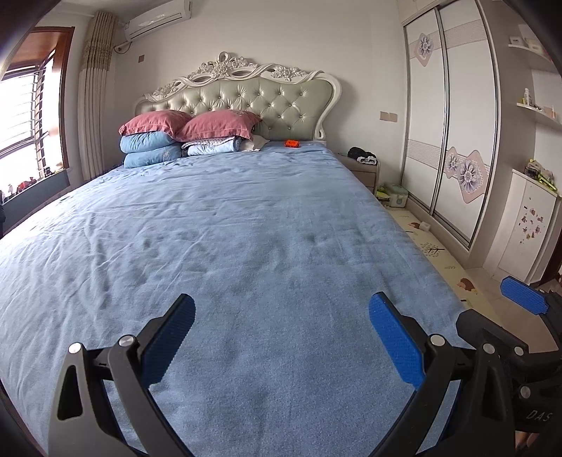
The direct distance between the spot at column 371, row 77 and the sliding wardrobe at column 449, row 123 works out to 90 centimeters.
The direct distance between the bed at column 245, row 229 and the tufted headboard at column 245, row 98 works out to 176 centimeters.
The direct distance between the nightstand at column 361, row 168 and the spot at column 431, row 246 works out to 85 centimeters.
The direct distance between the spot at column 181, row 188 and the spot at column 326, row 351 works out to 71 centimeters.
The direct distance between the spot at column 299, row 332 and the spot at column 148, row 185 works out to 89 centimeters.
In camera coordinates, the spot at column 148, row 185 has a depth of 79 centimeters.
